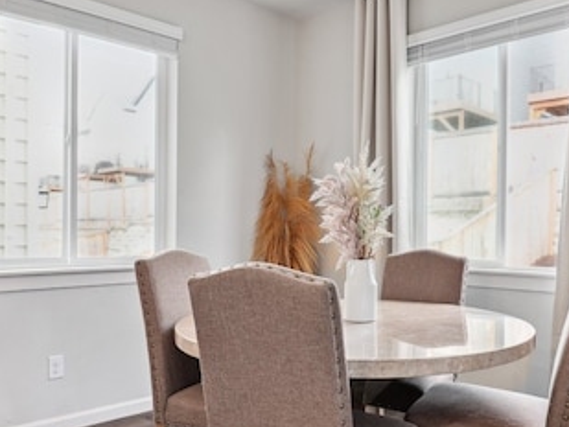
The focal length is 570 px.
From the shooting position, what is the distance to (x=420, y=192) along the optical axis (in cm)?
365

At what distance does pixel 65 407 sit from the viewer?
10.4 ft

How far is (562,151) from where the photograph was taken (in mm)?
3041

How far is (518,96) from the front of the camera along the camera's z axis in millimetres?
3237

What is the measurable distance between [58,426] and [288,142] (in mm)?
2461

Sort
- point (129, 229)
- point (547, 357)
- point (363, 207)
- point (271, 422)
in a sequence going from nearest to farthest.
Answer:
point (271, 422), point (363, 207), point (547, 357), point (129, 229)

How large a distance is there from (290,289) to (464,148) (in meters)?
2.42

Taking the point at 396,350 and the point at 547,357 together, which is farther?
the point at 547,357

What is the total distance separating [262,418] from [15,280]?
2.01 metres

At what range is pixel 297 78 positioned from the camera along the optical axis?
4446mm

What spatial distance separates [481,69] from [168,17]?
1962 mm

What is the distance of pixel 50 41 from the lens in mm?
3264

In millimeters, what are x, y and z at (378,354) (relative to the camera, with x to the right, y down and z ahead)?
(266, 397, 1579)

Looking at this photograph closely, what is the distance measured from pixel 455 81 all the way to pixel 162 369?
2463mm

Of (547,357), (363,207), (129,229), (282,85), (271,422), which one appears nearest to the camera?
(271,422)

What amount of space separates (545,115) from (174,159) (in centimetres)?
224

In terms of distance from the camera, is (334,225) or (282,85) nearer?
(334,225)

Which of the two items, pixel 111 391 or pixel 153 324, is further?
pixel 111 391

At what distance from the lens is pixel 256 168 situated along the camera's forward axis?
419cm

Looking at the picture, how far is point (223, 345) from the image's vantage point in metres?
1.54

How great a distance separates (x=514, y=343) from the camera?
172 cm

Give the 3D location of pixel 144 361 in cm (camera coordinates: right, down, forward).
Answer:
(-85, 91, 352)

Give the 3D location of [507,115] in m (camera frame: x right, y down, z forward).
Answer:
(1.30, -0.57, 3.27)
